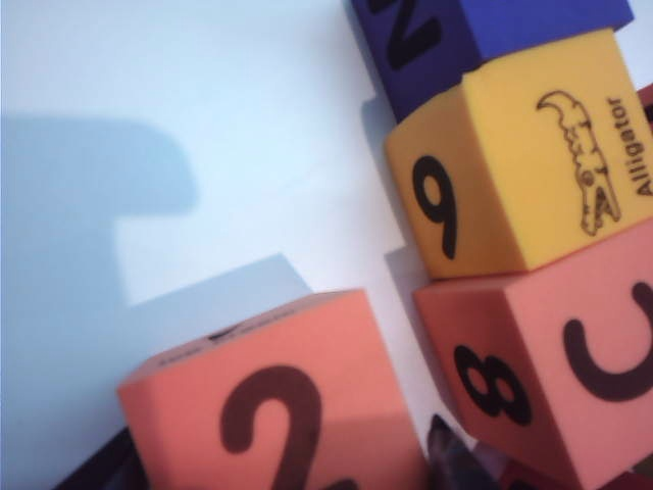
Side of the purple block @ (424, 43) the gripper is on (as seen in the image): left
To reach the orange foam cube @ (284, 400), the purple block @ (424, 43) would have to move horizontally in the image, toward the left.
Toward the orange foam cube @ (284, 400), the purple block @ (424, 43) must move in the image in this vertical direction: down.
